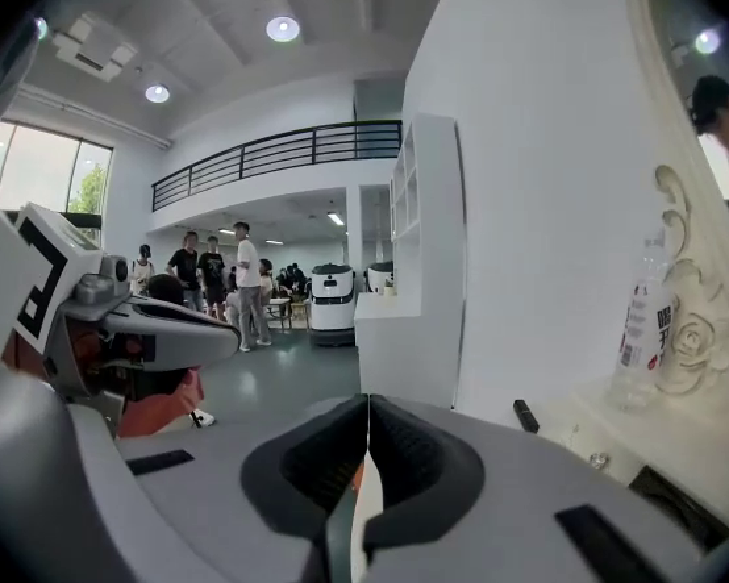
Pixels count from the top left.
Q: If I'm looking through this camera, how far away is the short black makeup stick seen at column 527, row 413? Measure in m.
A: Looks like 0.24m.
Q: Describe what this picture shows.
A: A wide-angle view past a gripper's dark fingertips shows a white room with a railed balcony, people standing in the background, a white and black machine, and a clear bottle on a pale table beside an ornate mirror frame.
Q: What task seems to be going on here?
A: Possibly picking up something from the table, but it's unclear.
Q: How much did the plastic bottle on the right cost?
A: Can't tell from the photo.
